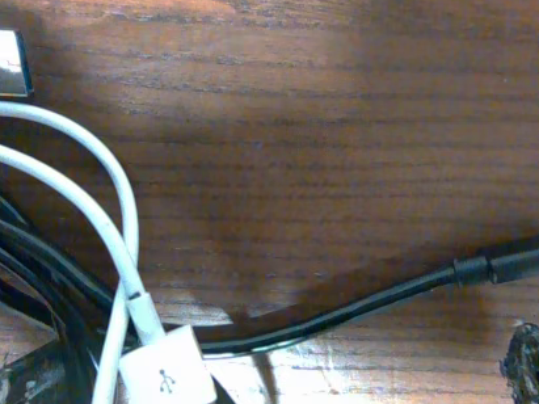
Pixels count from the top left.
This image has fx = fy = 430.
> Am I to the right of the free black plug at (535,257), meaning I should slide left?
No.
> Forward distance along the gripper's pointing direction, fingertips to the free black plug at (535,257)?
9 mm.
> Looking through the gripper camera, what's the vertical distance between the gripper's aim line and the free black plug at (535,257)?
26 mm up.
